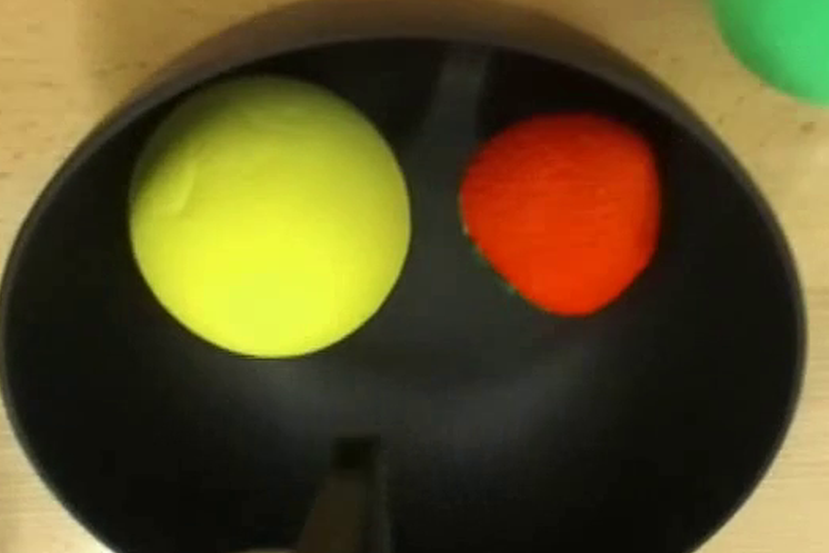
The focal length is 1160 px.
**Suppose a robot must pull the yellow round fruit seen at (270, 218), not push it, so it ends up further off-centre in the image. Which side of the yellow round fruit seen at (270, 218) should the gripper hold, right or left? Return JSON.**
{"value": "left"}

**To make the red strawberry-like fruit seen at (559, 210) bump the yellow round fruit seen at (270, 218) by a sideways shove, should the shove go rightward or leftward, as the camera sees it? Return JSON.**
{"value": "leftward"}

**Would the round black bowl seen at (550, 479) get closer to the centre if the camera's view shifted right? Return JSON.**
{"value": "yes"}

